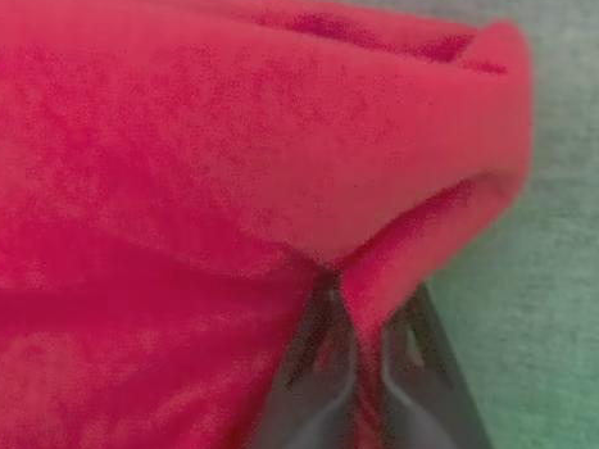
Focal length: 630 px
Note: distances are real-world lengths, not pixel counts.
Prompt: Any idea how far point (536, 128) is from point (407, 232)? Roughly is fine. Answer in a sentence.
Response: I get 1 inch.

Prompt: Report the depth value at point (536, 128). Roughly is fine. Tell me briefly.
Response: Approximately 4 inches.

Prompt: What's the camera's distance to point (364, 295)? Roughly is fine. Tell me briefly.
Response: Estimated at 3 inches.

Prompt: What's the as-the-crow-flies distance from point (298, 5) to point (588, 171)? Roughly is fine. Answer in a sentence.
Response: It's about 2 inches.

